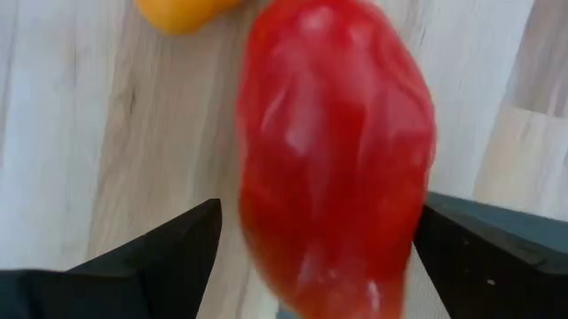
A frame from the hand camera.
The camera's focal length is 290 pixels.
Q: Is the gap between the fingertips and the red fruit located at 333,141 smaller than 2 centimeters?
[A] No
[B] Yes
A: A
